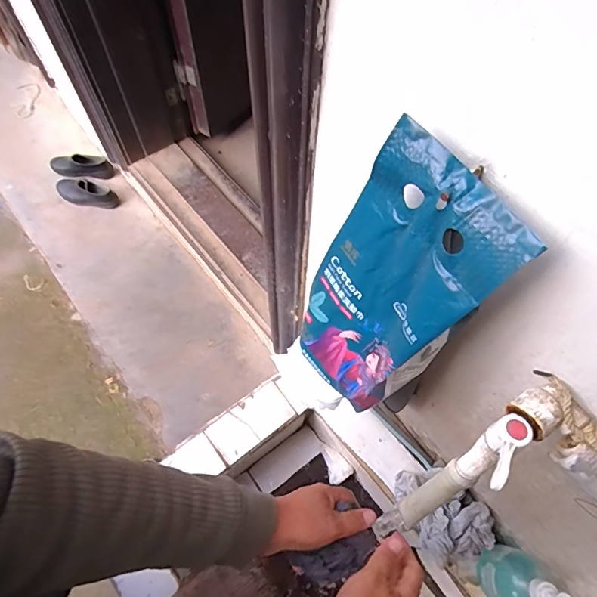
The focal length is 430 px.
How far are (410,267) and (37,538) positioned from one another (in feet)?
1.13

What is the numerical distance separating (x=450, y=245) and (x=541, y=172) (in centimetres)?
7.5

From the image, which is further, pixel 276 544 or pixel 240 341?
pixel 240 341

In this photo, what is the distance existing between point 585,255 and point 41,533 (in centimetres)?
42.5

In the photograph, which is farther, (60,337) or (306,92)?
(60,337)

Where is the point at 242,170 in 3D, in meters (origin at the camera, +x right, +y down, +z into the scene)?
(-0.204, -0.470, 1.559)

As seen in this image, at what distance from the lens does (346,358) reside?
1.493 ft

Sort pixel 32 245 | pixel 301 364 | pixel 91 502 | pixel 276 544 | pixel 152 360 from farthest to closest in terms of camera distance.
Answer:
pixel 32 245
pixel 152 360
pixel 301 364
pixel 276 544
pixel 91 502

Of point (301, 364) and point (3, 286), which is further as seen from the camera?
point (3, 286)

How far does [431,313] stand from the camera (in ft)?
1.14

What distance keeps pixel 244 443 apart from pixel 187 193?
971 mm

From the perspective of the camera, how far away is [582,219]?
0.922 ft

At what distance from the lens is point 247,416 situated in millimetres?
751

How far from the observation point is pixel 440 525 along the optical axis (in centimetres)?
64.5

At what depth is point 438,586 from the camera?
758 mm

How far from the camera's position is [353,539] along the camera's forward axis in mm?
476

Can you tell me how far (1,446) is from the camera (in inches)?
12.32

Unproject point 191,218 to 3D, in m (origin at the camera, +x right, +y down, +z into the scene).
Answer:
(-0.349, -0.260, 1.388)

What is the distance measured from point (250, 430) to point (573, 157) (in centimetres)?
63.0

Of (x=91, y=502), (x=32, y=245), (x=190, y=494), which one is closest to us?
(x=91, y=502)

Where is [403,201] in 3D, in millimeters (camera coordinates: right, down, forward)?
(85, -78, 341)

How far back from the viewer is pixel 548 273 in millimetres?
325

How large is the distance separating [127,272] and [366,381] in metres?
1.24
